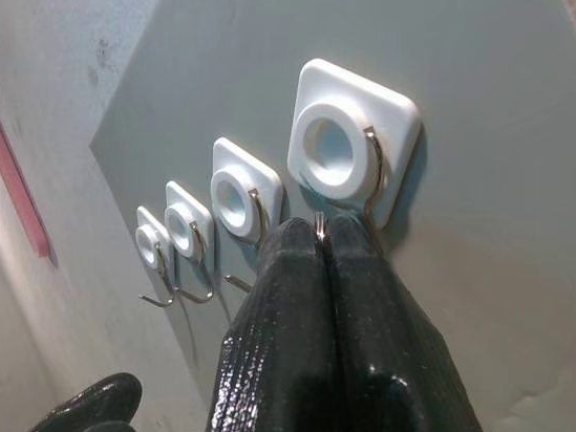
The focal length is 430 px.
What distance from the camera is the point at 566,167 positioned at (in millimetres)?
86

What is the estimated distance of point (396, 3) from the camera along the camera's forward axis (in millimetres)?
99

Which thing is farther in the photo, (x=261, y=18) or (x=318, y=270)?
(x=261, y=18)

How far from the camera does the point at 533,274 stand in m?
0.10

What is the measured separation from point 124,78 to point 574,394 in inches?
9.26

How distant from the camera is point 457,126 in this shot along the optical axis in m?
0.10

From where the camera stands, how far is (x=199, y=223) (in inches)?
8.24

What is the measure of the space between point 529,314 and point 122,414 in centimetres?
17.3

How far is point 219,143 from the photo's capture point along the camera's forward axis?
0.559 feet

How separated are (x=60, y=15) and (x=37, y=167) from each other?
11.80 inches

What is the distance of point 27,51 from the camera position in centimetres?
38.3

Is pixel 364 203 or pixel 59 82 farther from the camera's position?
pixel 59 82

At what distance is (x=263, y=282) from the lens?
70 mm

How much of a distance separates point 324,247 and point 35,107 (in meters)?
0.45

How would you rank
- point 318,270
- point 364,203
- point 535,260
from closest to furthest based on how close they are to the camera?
point 318,270, point 535,260, point 364,203

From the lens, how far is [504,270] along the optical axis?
0.333 ft

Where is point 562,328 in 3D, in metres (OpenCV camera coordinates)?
(0.062, 0.026, 0.096)

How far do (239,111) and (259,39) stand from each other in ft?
0.10

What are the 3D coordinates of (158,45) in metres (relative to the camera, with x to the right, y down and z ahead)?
(-0.059, -0.077, 0.192)

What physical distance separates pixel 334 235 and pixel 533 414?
74 mm

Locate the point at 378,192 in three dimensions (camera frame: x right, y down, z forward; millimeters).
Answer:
(25, -7, 119)

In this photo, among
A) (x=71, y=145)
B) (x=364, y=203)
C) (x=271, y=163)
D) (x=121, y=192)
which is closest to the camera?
(x=364, y=203)

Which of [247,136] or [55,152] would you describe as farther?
[55,152]
